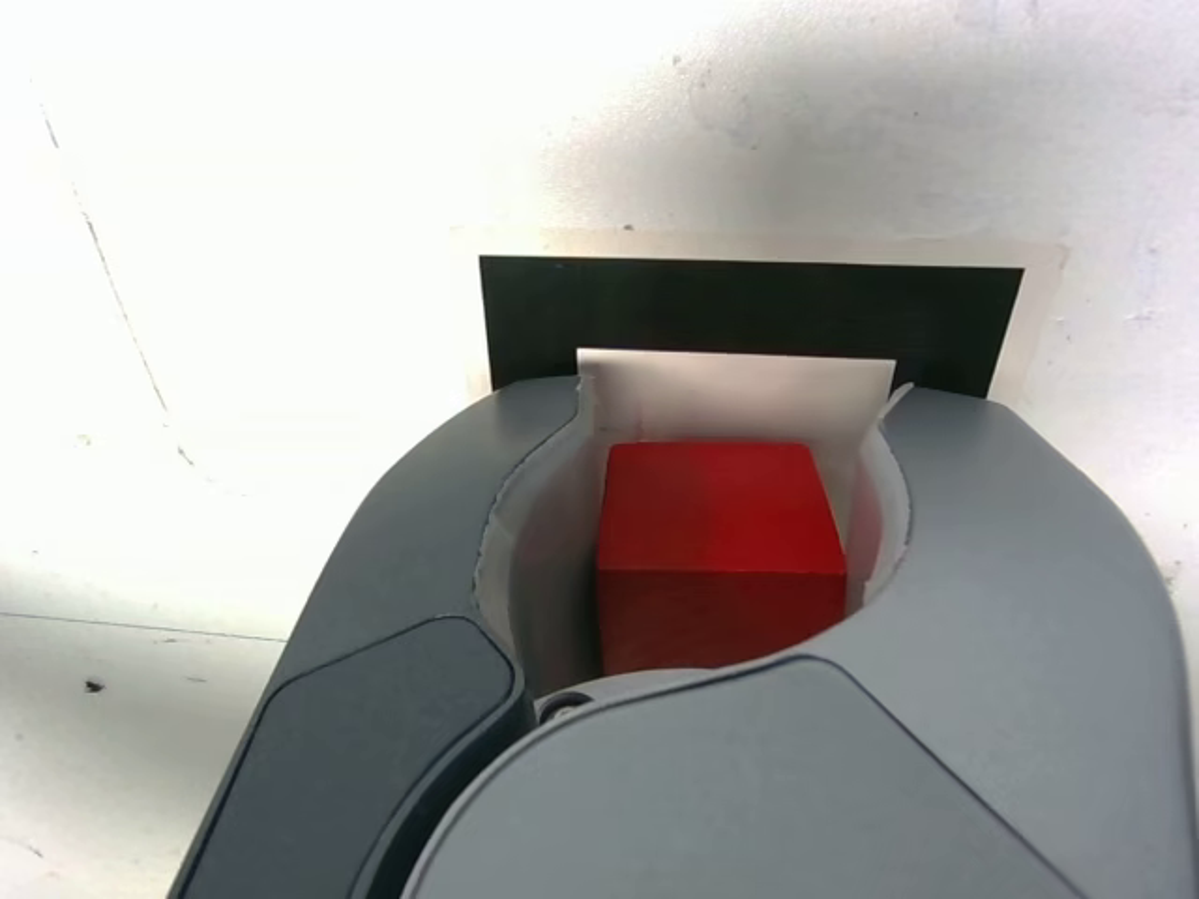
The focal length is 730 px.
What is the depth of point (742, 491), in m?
0.13
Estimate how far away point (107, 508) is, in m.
0.18
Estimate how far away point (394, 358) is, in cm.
15.2
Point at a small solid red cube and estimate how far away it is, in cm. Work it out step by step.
Pixel: (718, 557)
Edge pixels: (595, 560), (838, 542)
Apparent size = √((838 − 595)² + (560 − 542)²) = 244 px
Real size ≈ 3.9 cm
Distance = focal length × real size ÷ apparent size = 730 × 3.9 ÷ 244 = 11.7 cm
